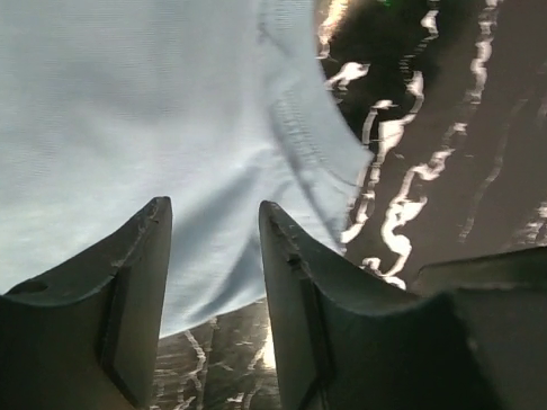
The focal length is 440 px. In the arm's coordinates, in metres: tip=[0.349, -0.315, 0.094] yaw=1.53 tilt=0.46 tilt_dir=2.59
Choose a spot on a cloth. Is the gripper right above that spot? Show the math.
Cloth: pixel (82, 51)
Where the gripper would land: (185, 139)
Error right in the picture ≈ -0.041 m
Error up in the picture ≈ 0.042 m
Picture right, in the arm's axes = (cos(yaw), sin(yaw)) = (cos(1.53), sin(1.53)) = (0.041, 0.999)
Picture up, in the arm's axes = (-sin(yaw), cos(yaw)) = (-0.999, 0.041)
Move = error right × picture right + error up × picture up = -0.041 × (0.041, 0.999) + 0.042 × (-0.999, 0.041) = (-0.044, -0.039) m
Goal = tip + move = (0.349, -0.315) + (-0.044, -0.039) = (0.305, -0.354) m
Distance to move = √((-0.044)² + (-0.039)²) = 0.059 m
Lined up (within 0.02 m)? 0.059 ≥ 0.02, so no
